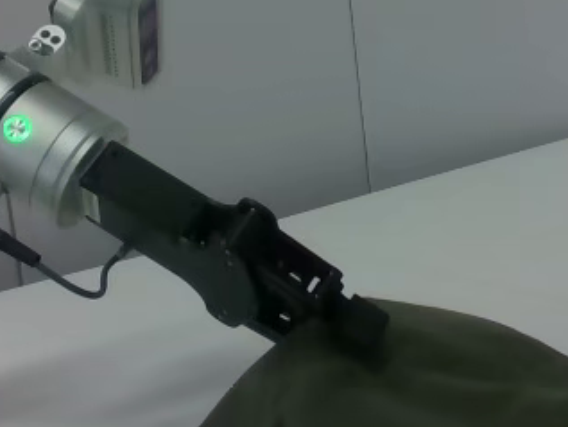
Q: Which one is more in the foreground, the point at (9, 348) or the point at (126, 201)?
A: the point at (126, 201)
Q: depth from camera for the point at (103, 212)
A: 565 mm
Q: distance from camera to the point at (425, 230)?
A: 959 mm
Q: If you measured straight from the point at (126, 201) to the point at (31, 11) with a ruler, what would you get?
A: 518 mm
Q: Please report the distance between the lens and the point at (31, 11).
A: 1007 mm
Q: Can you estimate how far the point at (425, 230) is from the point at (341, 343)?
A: 419 mm
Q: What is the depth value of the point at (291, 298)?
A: 550 mm
